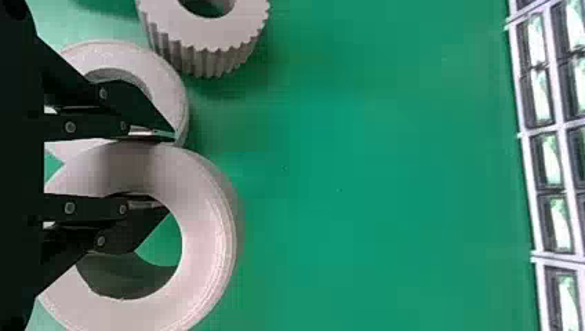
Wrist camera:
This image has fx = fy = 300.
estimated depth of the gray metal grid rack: 38 cm.
